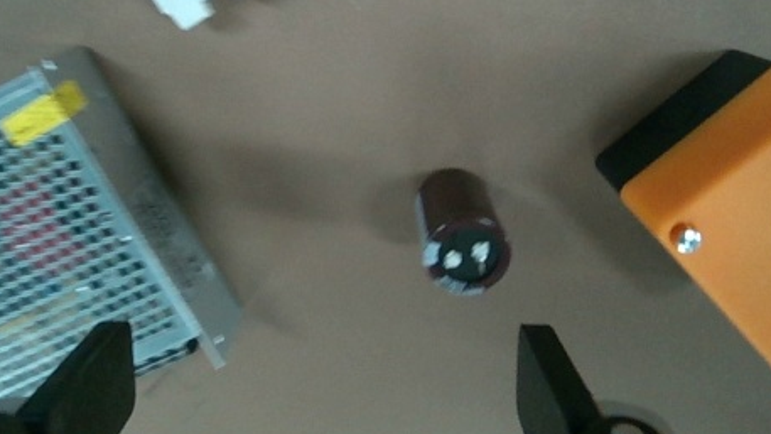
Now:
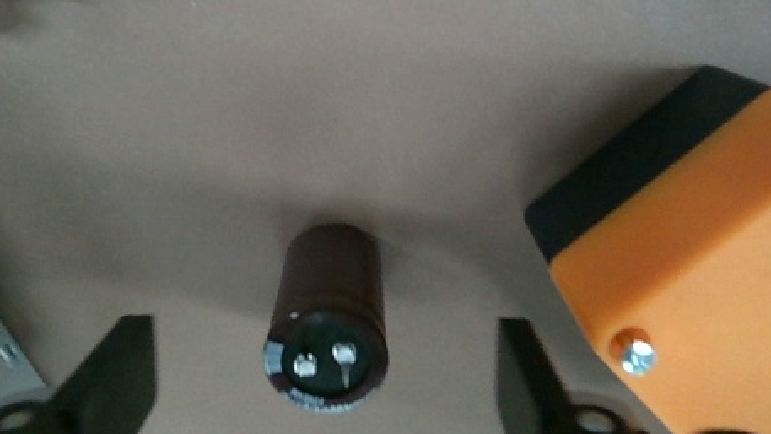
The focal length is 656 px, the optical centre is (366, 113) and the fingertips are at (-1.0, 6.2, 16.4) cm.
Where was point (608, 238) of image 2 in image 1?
[664, 168]
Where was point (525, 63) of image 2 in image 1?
[598, 49]
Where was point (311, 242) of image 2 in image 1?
[442, 180]
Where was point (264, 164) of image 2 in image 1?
[404, 125]
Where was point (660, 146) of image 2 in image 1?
[698, 106]
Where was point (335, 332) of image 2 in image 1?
[474, 235]
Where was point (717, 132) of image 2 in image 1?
[740, 94]
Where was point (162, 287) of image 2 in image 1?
[323, 218]
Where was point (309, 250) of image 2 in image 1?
[443, 185]
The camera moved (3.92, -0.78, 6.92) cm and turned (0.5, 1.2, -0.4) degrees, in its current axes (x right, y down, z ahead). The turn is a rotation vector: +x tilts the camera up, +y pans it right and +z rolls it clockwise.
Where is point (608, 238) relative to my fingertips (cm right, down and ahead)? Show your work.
Same point in image 1: (664, 168)
Lens distortion: small
Without the rotation = (664, 168) rotated by (-0.5, -1.2, 0.4) degrees = (647, 175)
Shift in y = 175 - 238 = -63 px
Pixels from centre = 175 - 113 = 62 px
Depth = (focal length · move down - pixels from centre · move ahead) / shift = (656 · (-0.78) - 62 · 6.92) / (-63) = (-511.68 - 429.04) / (-63) = -940.72 / (-63) = 14.9 cm
Right of the camera = (x - centre x) · depth / focal length = (608 - 366) · 14.9 / 656 = 5.5 cm
Down from the camera = (y - centre y) · depth / focal length = (238 - 113) · 14.9 / 656 = 2.8 cm
Offset = (right, down, depth) - fingertips = (5.5, 2.8, 14.9) - (-1.0, 6.2, 16.4) = (6.5, -3.4, -1.5) cm
Is that point where the fingertips would close? no
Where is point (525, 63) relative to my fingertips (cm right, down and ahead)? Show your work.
Same point in image 1: (598, 49)
Lens distortion: small
Without the rotation = (598, 49) rotated by (-0.5, -1.2, 0.4) degrees = (583, 57)
Shift in x = 583 - 525 = 58 px
Pixels from centre = 583 - 366 = 217 px
Depth = (focal length · move right - pixels from centre · move ahead) / shift = (656 · 3.92 - 217 · 6.92) / 58 = (2571.52 - 1501.64) / 58 = 1069.88 / 58 = 18.4 cm
Right of the camera = (x - centre x) · depth / focal length = (525 - 366) · 18.4 / 656 = 4.5 cm
Down from the camera = (y - centre y) · depth / focal length = (63 - 113) · 18.4 / 656 = -1.4 cm
Offset = (right, down, depth) - fingertips = (4.5, -1.4, 18.4) - (-1.0, 6.2, 16.4) = (5.5, -7.6, 2.0) cm
Is that point where the fingertips would close? no
